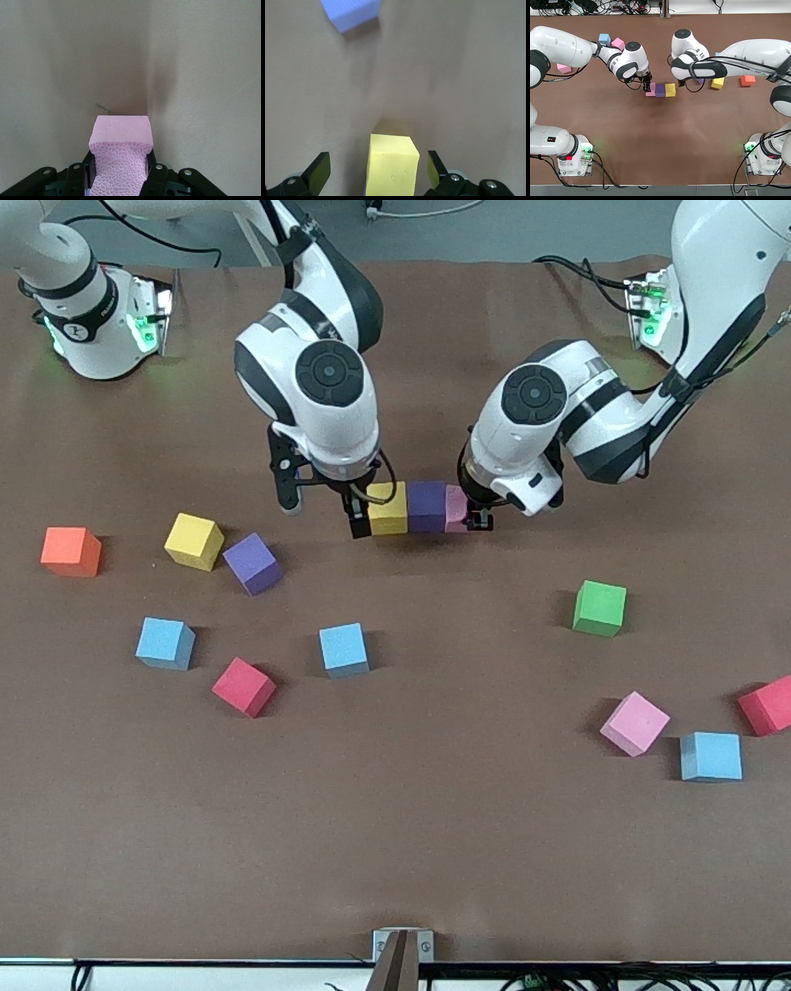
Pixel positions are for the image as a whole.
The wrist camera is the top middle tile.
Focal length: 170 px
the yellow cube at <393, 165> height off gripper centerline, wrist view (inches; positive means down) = 1.3
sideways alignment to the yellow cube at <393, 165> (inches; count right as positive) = 0.6
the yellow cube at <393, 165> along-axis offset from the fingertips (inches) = 1.3
